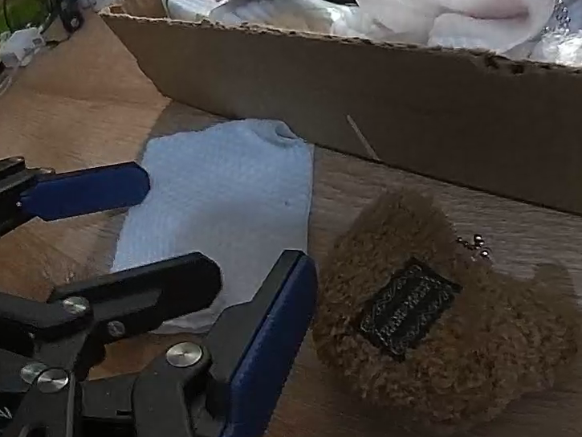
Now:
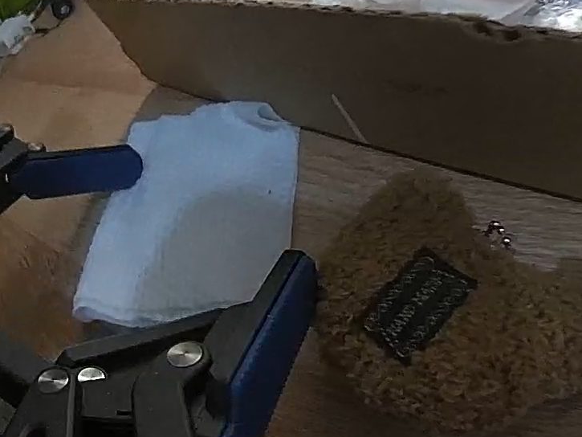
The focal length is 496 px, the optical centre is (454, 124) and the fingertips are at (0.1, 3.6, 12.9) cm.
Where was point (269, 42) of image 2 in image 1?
[285, 66]
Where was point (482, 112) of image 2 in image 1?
[488, 135]
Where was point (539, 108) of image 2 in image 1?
[540, 132]
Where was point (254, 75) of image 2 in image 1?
[270, 95]
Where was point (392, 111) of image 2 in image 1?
[404, 132]
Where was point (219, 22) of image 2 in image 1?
[238, 45]
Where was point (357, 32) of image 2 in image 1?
[372, 61]
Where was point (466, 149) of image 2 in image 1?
[474, 168]
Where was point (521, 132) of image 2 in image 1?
[524, 153]
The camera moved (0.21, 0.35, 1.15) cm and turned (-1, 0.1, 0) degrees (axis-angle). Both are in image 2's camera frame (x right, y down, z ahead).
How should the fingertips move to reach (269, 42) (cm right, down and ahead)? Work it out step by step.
In image 1: (285, 66)
Lens distortion: too large to triangulate
Depth by eye ~ 13.7 cm
Right of the camera ~ -5.4 cm
Down from the camera ~ -2.4 cm
Offset = (right, down, depth) - fingertips = (-5.4, -2.4, 13.7) - (0.1, 3.6, 12.9) = (-5.5, -6.0, 0.8) cm
Would the fingertips close on that exact spot? no
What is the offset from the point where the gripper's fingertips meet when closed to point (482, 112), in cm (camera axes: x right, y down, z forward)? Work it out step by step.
In image 1: (488, 135)
Lens distortion: small
Corrected for the turn = (488, 135) rotated by (1, -0.1, 0) degrees = (487, 126)
Disparity in y = 126 - 112 = 14 px
Pixels from centre = 126 - 124 = 2 px
Depth = (focal length * move down - pixels from centre * move ahead) / disparity = (496 * 0.35 - 2 * 1.15) / 14 = (173.6 - 2.3) / 14 = 171.3 / 14 = 12.2 cm
Right of the camera = (x - centre x) * depth / focal length = (482 - 454) * 12.2 / 496 = 0.7 cm
Down from the camera = (y - centre y) * depth / focal length = (112 - 124) * 12.2 / 496 = -0.3 cm
Offset = (right, down, depth) - fingertips = (0.7, -0.3, 12.2) - (0.1, 3.6, 12.9) = (0.6, -3.9, -0.7) cm
Would the fingertips close on that exact spot? no
